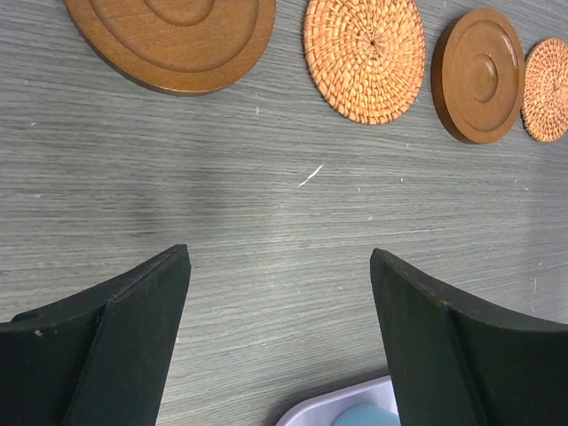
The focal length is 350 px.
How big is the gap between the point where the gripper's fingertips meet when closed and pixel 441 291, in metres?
0.071

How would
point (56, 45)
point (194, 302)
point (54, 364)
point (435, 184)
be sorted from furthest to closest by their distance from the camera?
point (435, 184) > point (194, 302) > point (56, 45) > point (54, 364)

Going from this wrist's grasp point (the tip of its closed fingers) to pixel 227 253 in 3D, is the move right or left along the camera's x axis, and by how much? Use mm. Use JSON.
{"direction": "left", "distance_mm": 33}

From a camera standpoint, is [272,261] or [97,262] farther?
[272,261]

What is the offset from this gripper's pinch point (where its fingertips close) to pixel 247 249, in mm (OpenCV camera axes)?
(-21, 5, 72)

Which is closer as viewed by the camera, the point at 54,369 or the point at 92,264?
the point at 54,369

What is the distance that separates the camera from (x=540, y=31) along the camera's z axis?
0.333 metres

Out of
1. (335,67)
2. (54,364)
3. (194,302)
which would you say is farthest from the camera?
(335,67)

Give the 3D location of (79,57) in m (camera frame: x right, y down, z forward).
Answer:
(-0.102, -0.078, 0.171)

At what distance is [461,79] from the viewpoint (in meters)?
0.281

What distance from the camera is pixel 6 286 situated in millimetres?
167

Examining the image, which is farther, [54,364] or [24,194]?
[24,194]

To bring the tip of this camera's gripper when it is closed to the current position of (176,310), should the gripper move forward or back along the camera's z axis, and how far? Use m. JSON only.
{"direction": "back", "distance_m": 0.020}

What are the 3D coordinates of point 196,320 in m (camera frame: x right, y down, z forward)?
(-0.053, 0.065, 0.211)

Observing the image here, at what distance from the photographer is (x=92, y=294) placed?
0.090m

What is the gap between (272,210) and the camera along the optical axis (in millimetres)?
226

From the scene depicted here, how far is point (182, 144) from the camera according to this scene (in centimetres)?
19.7

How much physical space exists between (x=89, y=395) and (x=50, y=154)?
14.0 centimetres

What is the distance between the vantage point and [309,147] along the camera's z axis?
234mm

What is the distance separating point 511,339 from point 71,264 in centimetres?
19.1

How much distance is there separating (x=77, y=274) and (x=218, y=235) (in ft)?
0.254

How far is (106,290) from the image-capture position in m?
0.092

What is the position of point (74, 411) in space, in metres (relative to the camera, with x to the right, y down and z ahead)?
(-0.043, 0.041, 0.071)

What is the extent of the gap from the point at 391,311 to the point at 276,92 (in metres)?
0.155

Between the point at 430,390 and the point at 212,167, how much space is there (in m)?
0.160

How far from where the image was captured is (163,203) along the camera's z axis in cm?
19.6

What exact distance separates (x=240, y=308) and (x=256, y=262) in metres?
0.031
